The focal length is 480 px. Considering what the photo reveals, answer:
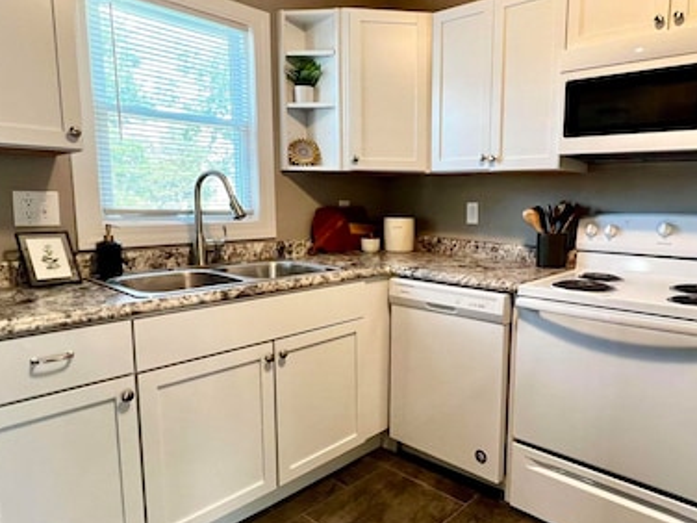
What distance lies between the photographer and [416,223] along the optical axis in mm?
2869

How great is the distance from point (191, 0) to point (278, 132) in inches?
25.2

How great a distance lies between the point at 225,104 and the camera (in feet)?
7.77

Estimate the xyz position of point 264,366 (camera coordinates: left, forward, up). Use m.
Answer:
(0.28, 1.83, -0.38)

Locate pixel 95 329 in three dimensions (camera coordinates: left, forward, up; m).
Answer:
(0.67, 1.46, -0.19)

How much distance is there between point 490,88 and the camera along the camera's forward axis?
2.10 metres

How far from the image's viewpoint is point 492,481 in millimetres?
1874

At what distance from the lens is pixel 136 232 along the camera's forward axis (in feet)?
6.95

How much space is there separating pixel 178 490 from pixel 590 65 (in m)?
2.07

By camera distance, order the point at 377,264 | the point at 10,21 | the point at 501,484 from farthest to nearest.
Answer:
the point at 377,264, the point at 501,484, the point at 10,21

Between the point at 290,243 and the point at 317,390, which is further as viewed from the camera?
the point at 290,243

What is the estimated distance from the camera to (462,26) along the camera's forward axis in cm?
219

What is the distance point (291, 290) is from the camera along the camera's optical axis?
6.11 ft

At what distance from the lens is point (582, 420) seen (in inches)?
61.3

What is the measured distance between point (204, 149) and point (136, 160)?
297mm

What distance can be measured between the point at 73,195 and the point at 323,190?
1.16 metres

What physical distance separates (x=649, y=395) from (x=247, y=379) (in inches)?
53.4

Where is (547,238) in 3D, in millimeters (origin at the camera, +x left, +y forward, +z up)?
(-908, 2042, 104)

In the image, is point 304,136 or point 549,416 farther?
point 304,136

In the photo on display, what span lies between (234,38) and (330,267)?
1172 millimetres

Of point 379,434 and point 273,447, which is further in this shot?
point 379,434

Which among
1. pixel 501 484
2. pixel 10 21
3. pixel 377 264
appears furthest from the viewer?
pixel 377 264

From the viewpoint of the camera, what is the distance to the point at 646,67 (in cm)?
155
